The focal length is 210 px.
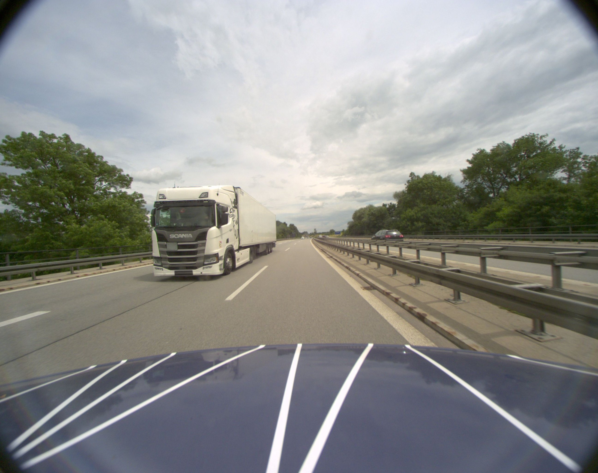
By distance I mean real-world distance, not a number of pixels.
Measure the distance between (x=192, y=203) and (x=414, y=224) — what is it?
56.1 metres

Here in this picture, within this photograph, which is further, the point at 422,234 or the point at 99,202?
the point at 99,202

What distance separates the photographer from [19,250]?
21.9 meters

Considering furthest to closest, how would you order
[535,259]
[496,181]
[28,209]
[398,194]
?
[398,194]
[496,181]
[28,209]
[535,259]

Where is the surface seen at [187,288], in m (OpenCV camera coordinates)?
(-3.83, 1.69, 7.13)

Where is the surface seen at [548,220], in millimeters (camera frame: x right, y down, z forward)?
(26338, -1956, 22288)

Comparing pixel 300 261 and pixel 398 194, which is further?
pixel 398 194

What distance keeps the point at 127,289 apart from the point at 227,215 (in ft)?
13.5

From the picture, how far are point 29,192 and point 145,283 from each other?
22.8 metres

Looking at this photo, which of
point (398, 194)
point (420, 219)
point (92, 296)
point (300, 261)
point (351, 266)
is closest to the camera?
point (92, 296)

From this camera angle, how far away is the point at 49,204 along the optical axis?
2177 centimetres

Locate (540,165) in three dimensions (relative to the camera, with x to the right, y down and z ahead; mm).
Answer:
(51778, -15832, 45263)

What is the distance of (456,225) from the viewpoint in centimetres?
5286

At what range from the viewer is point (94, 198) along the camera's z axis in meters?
24.1

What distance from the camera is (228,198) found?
920 cm

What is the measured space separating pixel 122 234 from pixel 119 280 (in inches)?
773

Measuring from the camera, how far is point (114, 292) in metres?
6.85

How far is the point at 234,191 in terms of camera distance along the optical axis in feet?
31.8

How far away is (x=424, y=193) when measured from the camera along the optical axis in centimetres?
6404

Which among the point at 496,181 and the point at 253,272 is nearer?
the point at 253,272

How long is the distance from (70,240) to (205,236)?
23.3m

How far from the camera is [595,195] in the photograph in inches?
716

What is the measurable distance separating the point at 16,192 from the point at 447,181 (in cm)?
7547
